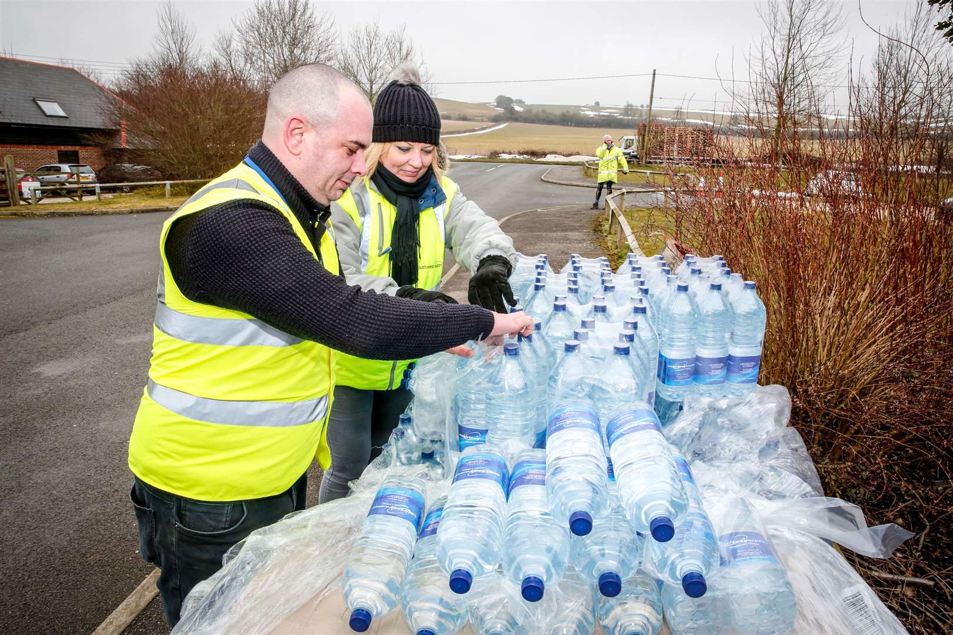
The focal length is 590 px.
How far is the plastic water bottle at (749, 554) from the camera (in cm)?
156.6
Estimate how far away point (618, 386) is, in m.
2.19
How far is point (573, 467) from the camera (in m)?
1.65
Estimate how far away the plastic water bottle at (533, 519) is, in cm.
154.6
